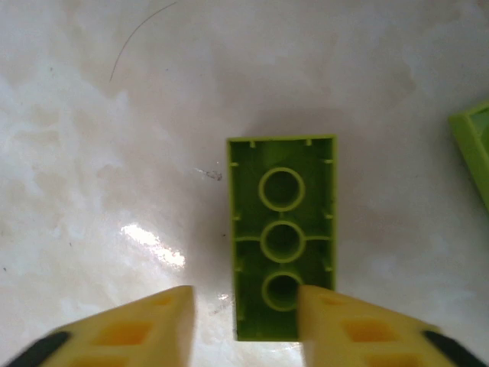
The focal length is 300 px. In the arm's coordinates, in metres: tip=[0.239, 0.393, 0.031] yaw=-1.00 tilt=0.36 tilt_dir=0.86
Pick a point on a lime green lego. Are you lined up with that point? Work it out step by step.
Lime green lego: at (283, 229)
Spot straight below the gripper: (247, 296)
Error right in the image: about 0.011 m
Error up in the image: about 0.020 m
Image right, in the arm's axes = (cos(yaw), sin(yaw)) = (cos(-1.00), sin(-1.00)) = (0.540, -0.841)
Image up, in the arm's axes = (-sin(yaw), cos(yaw)) = (0.841, 0.540)
Move = error right * image right + error up * image up = 0.011 * (0.540, -0.841) + 0.020 * (0.841, 0.540) = (0.023, 0.002) m
Goal = tip + move = (0.239, 0.393) + (0.023, 0.002) = (0.262, 0.395) m
Length of the move = sqrt(0.023^2 + 0.002^2) = 0.023 m
Lined up (within 0.02 m)? 0.023 >= 0.02, so no
